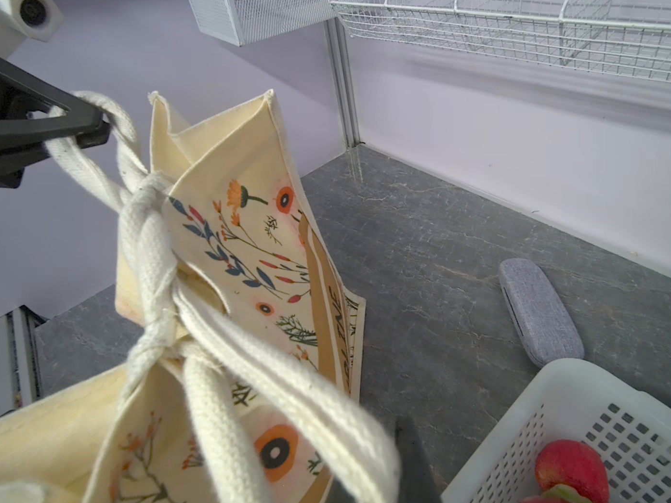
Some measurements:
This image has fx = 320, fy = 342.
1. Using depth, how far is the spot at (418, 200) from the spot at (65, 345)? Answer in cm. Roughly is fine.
62 centimetres.
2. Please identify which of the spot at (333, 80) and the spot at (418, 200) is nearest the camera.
The spot at (418, 200).
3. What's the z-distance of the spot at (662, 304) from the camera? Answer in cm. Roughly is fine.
37 centimetres.
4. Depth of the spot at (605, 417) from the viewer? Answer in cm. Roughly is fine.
24 centimetres.
